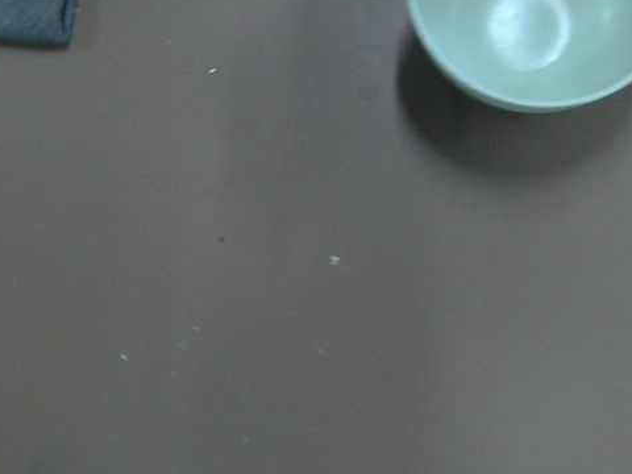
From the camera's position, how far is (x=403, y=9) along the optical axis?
0.371 metres

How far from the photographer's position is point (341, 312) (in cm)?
35.8

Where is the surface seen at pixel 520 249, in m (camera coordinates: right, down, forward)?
(0.118, 0.007, 0.346)

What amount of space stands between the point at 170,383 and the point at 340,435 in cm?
10.6

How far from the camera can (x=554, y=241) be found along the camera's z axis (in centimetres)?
34.4

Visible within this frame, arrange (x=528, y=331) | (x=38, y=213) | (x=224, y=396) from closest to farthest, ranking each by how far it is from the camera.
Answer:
(x=528, y=331)
(x=224, y=396)
(x=38, y=213)

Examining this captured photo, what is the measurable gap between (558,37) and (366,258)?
0.553ft

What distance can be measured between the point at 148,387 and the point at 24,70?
220mm

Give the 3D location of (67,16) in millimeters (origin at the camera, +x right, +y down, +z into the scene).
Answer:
(-159, -142, 400)

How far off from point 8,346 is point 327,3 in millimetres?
291

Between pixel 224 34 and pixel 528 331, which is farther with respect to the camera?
pixel 224 34

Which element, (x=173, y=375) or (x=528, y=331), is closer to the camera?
(x=528, y=331)

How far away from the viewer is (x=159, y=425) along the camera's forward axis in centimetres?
36.7

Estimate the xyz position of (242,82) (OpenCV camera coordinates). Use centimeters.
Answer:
(-4.5, -9.6, 38.1)

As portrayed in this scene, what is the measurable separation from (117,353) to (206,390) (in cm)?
6.0

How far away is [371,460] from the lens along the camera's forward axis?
347 mm

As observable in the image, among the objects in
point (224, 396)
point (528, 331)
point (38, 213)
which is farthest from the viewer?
point (38, 213)

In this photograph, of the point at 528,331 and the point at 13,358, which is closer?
the point at 528,331

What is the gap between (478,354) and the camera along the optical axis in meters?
0.344

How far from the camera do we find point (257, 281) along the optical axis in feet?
1.205

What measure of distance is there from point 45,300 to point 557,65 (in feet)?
1.106

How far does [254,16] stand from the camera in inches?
15.14

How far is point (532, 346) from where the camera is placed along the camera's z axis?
34.0 cm
